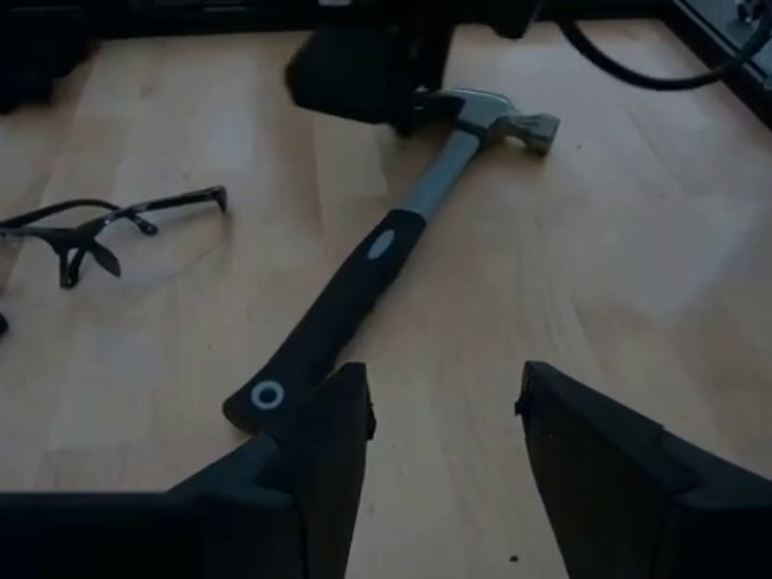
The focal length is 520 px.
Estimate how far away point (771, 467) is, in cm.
23.0
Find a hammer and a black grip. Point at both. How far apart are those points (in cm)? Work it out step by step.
Hammer: at (488, 121), depth ≈ 35.1 cm
Black grip: at (298, 367), depth ≈ 23.9 cm
Difference across the image ≈ 18.4 cm
Depth difference = 35.1 − 23.9 = 11.2 cm
Straight-line distance = √(difference across the image² + depth difference²) = √(18.4² + 11.2²) = 21.5 cm
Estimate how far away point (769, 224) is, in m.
0.329
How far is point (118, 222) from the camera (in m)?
0.312
